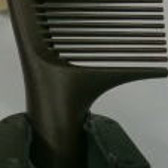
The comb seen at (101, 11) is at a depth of 85 mm.
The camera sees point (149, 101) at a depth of 198 mm.
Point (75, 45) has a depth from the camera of 84 mm.
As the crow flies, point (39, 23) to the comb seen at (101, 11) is 16 mm.
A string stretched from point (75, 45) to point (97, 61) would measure 7 mm.
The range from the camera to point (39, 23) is 83 mm.
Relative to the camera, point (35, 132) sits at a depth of 86 mm.
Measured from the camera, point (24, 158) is 72 mm away.
